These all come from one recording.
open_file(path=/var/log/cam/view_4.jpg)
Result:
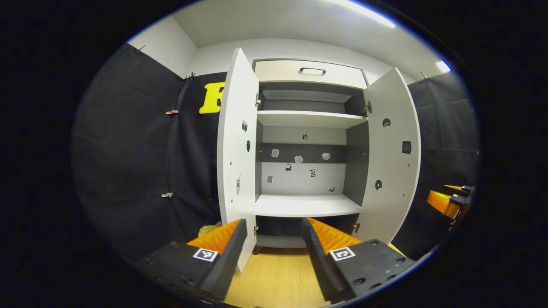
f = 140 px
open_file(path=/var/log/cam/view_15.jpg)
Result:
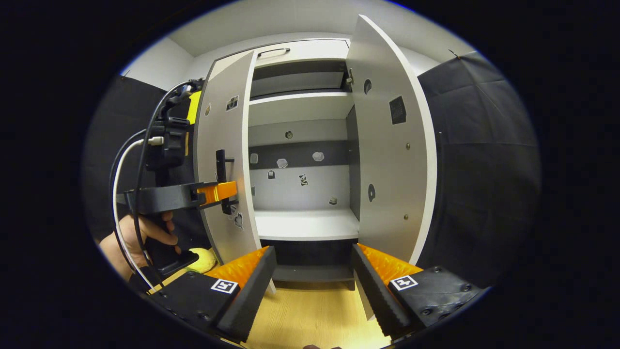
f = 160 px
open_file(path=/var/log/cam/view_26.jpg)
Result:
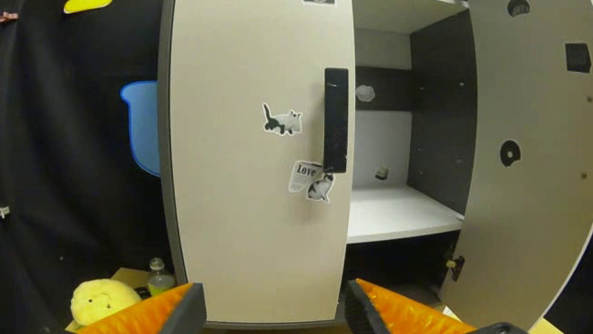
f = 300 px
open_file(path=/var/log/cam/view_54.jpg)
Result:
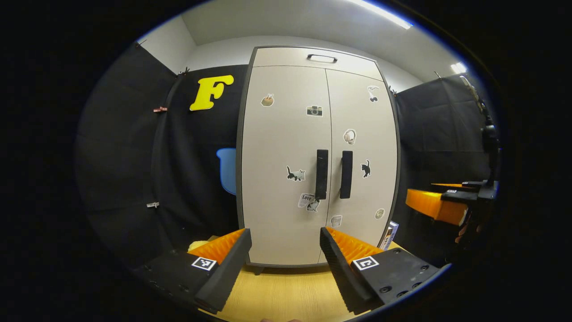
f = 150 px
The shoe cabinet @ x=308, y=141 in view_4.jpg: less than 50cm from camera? no
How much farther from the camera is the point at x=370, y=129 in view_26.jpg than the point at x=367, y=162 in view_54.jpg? 31.3cm
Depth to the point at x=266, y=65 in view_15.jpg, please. 36.3cm
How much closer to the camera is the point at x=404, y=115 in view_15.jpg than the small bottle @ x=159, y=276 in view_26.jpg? 42.8cm
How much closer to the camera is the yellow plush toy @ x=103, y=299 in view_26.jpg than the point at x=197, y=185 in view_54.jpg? 30.6cm
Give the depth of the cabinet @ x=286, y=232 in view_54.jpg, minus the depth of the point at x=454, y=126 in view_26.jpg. -11.9cm
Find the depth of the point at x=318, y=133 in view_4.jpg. 76.9cm
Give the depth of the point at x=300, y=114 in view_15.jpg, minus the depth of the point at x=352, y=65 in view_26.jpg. 15.8cm
